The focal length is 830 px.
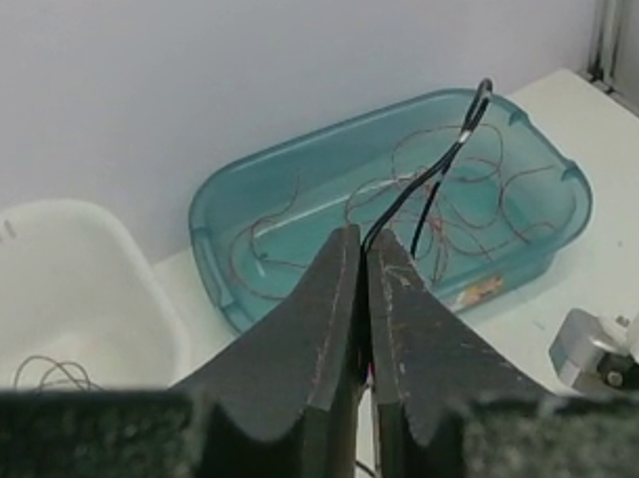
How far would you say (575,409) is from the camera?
34 millimetres

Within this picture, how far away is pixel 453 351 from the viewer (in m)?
0.089

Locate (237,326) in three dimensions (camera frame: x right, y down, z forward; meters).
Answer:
(-0.070, 0.074, 0.731)

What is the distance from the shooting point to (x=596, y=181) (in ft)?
2.914

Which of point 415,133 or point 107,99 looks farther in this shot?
point 415,133

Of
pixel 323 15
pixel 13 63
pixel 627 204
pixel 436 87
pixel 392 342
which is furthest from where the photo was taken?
pixel 436 87

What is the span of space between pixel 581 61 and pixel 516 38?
0.462 feet

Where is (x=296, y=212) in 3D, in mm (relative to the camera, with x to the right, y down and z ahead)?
(-24, -29, 883)

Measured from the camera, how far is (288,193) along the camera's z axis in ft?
2.890

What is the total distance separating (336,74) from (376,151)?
4.08 inches

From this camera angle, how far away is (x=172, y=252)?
887 millimetres

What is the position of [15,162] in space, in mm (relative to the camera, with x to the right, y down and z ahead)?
(-262, -67, 724)

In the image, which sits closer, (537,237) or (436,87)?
(537,237)

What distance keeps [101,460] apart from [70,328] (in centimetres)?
80.0

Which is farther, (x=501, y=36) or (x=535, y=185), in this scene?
(x=501, y=36)

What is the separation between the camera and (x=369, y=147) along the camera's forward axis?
89.6cm

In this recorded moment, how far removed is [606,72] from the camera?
103.6 cm

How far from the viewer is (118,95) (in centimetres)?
73.3

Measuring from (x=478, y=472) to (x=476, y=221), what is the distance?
0.841m

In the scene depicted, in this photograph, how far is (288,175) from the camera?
871 mm

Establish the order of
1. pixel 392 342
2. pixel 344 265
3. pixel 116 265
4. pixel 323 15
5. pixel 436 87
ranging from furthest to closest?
pixel 436 87 > pixel 323 15 > pixel 116 265 > pixel 344 265 > pixel 392 342

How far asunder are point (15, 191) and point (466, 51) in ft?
1.643

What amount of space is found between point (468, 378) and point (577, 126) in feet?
3.049
